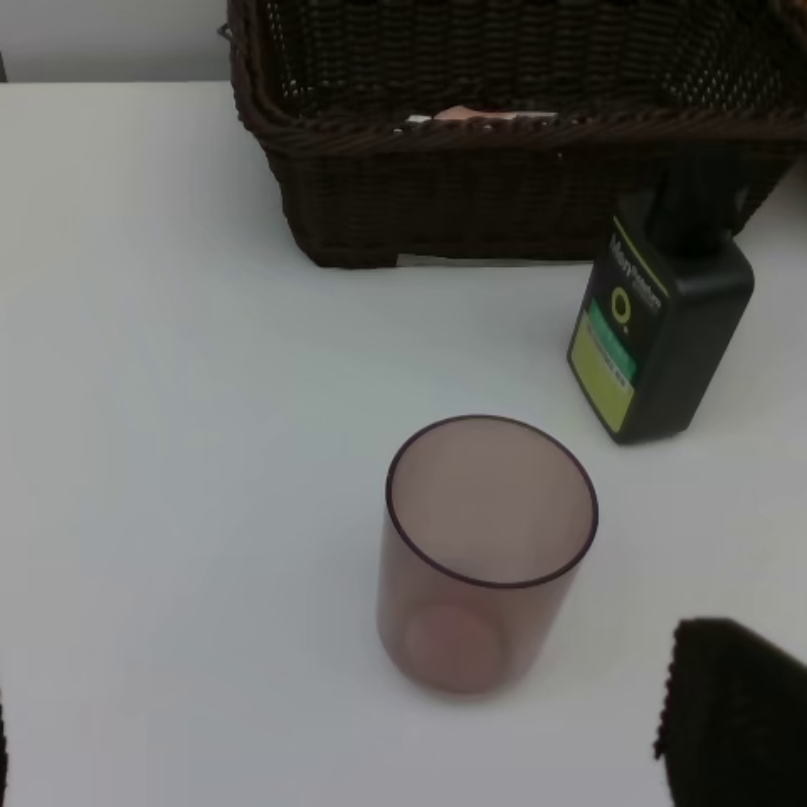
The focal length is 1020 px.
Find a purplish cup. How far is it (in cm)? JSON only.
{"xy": [490, 555], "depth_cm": 39.6}
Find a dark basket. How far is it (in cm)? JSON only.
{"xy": [330, 187], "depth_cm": 47.9}
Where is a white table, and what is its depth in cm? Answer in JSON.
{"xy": [12, 337], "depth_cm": 49.7}
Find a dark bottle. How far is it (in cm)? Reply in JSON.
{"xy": [659, 321], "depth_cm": 40.3}
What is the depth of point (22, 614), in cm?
39.8
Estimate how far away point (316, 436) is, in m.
0.462
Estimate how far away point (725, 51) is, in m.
0.572
